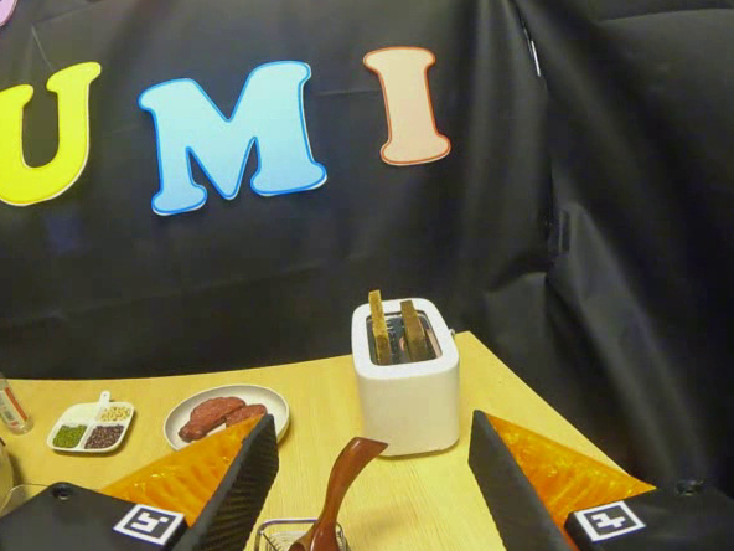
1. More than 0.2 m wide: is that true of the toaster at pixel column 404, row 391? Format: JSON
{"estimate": false}
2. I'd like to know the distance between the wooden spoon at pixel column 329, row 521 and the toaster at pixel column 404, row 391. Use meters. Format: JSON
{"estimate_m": 0.199}
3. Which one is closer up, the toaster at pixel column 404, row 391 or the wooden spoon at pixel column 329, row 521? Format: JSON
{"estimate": "wooden spoon"}
